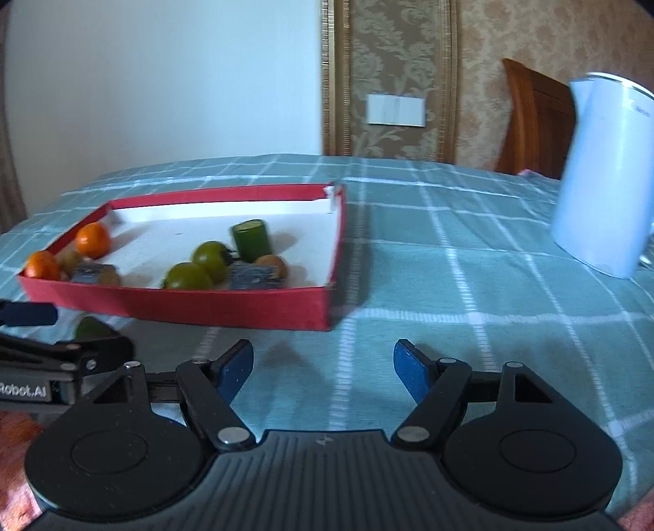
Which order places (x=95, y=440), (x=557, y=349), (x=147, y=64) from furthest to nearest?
(x=147, y=64) → (x=557, y=349) → (x=95, y=440)

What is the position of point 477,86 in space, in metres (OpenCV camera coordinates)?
(0.511, -0.617, 0.786)

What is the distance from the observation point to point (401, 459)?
49 millimetres

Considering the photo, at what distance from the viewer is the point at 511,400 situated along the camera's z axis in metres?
0.06

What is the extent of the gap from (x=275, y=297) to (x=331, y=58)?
75.6 centimetres

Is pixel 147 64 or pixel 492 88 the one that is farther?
pixel 492 88

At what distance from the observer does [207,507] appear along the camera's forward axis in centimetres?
3.5

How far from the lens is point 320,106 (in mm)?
810

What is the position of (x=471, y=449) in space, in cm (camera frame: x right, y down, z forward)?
(2.9, 3.5, 4.8)

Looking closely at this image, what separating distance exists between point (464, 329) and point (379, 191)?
0.899 ft

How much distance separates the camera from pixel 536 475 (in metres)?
0.04

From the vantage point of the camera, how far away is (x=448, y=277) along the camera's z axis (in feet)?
0.79

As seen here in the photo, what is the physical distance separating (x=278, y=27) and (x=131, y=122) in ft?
1.76

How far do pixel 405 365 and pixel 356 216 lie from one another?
245 mm

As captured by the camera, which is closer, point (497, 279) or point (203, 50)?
point (497, 279)

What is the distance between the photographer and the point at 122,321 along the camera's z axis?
193 mm

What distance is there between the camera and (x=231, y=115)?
2.603 ft

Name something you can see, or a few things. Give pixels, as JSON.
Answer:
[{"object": "white kettle", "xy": [605, 184]}]
